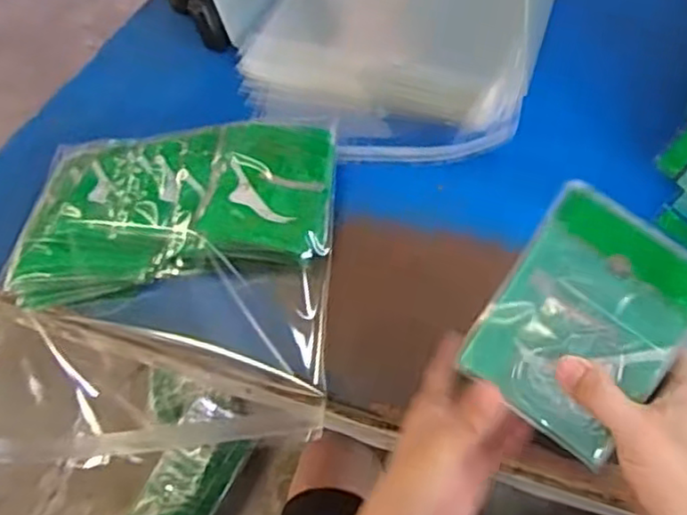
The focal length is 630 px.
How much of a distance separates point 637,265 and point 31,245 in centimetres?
52.4

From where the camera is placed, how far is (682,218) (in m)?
0.546

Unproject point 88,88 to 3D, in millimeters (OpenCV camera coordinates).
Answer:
(-274, -196, 767)

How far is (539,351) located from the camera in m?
0.387

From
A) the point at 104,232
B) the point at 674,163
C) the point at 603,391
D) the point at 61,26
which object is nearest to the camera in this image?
the point at 603,391

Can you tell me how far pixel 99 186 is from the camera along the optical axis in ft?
2.147

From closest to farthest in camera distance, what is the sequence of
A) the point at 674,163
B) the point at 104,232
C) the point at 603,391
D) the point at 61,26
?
1. the point at 603,391
2. the point at 674,163
3. the point at 104,232
4. the point at 61,26

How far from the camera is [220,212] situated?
62.2 centimetres

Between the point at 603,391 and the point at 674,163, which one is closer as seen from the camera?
the point at 603,391

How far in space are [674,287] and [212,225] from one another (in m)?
0.414

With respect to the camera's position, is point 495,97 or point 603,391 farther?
point 495,97

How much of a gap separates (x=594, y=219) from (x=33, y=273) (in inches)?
19.53

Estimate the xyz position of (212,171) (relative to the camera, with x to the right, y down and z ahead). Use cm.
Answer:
(-11.8, -8.7, 64.2)

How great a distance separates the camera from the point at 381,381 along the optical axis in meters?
0.533

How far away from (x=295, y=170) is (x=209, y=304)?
0.479ft

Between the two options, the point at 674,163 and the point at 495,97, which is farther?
the point at 495,97

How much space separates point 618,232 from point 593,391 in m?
0.094

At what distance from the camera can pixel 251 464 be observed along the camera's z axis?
4.251ft

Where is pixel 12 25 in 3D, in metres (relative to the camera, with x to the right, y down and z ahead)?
(-0.931, -0.694, 2.019)

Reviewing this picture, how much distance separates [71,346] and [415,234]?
1.107 ft

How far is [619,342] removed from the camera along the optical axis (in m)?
0.366

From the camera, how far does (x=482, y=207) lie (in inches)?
23.63

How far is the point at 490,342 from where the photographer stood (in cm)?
39.7
